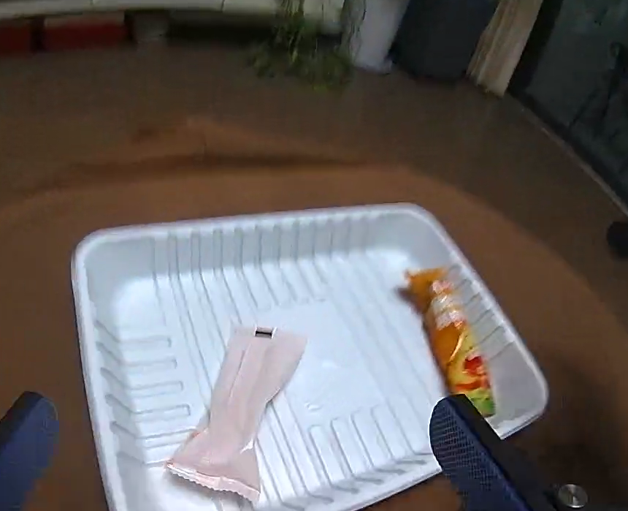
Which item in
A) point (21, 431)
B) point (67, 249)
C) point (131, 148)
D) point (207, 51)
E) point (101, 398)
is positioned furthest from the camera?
point (207, 51)

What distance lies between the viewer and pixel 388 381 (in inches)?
12.35

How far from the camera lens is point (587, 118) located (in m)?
2.387

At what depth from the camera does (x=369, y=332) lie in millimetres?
341

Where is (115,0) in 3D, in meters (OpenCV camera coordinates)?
(-0.820, -1.134, 1.581)

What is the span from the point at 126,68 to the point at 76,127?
560mm

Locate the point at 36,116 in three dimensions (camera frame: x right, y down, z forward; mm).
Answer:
(-1052, -559, 1429)

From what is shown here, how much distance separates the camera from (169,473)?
220mm

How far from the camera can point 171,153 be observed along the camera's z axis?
1.334ft

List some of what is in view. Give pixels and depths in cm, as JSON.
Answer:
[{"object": "white tray", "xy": [127, 269], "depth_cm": 29.9}]

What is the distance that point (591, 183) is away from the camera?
2267 millimetres

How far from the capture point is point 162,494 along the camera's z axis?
0.209 meters

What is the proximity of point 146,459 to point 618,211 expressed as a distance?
2.729 metres

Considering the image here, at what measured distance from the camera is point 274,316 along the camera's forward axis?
326 mm

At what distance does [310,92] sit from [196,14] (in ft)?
2.137

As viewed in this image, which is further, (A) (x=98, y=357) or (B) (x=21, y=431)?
(A) (x=98, y=357)

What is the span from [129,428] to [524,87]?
3.121 m

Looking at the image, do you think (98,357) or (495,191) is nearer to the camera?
(98,357)
